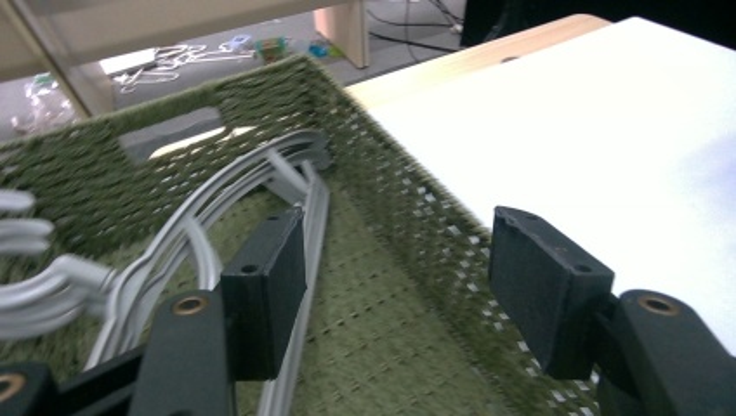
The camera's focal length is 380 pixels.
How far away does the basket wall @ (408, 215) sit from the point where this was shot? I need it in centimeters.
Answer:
26.8 centimetres
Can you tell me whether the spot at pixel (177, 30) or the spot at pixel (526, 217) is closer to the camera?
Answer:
the spot at pixel (526, 217)
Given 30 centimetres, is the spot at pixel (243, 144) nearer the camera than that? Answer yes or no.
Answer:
no
